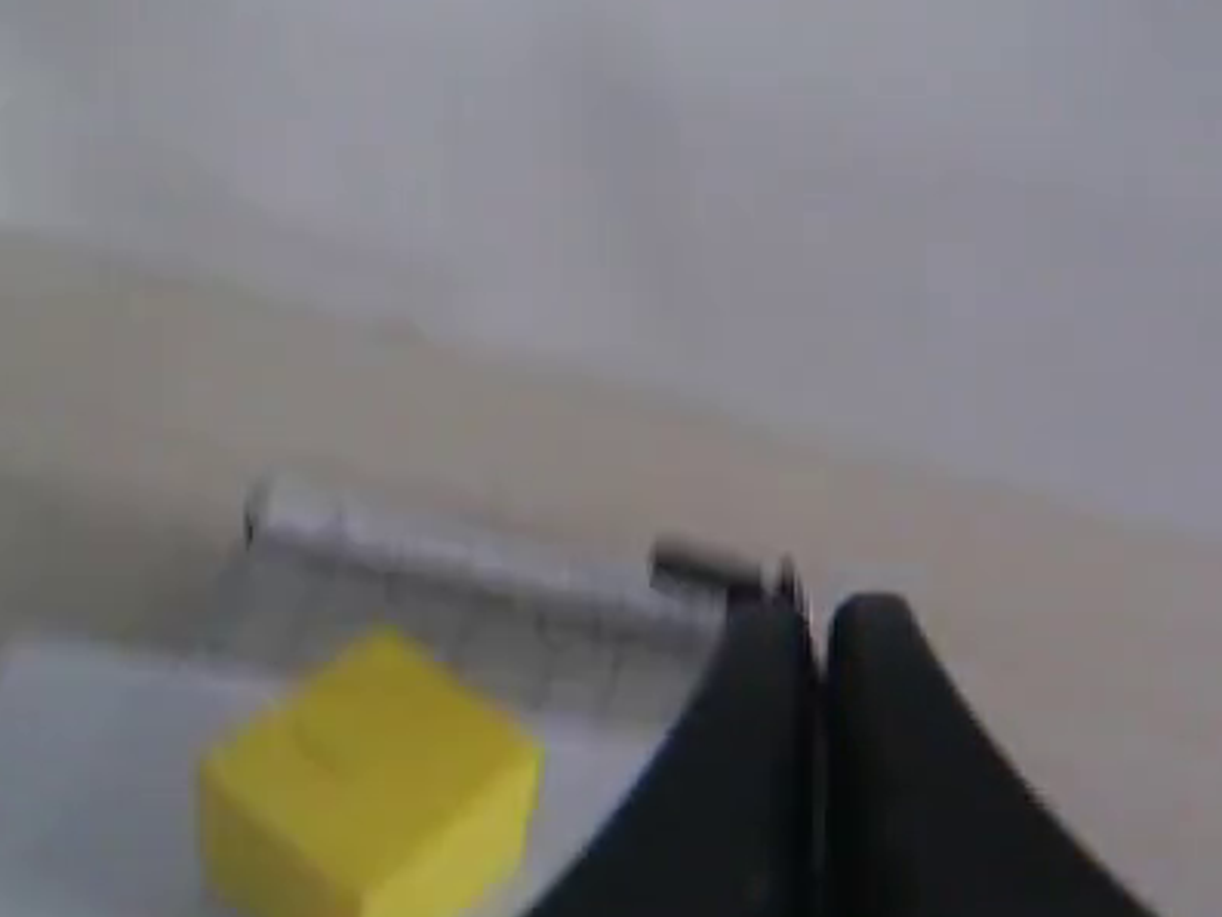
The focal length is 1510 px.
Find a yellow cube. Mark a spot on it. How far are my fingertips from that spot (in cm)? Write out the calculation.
Where the fingertips would meet: at (817, 704), depth ≈ 12.0 cm
Yellow cube: at (367, 804), depth ≈ 38.3 cm
Forward = object depth − fingertip depth = 38.3 − 12.0 = 26.3 cm
Right of the fingertips ≈ -11.4 cm
Down from the fingertips ≈ 9.5 cm
Straight-line distance = √(forward² + right² + down²) = √(26.3² + (-11.4)² + 9.5²) = 30.2 cm
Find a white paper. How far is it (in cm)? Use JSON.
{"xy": [38, 860], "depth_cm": 41.5}
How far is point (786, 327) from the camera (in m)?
0.611
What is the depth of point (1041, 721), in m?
0.570
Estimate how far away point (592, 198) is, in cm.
59.1
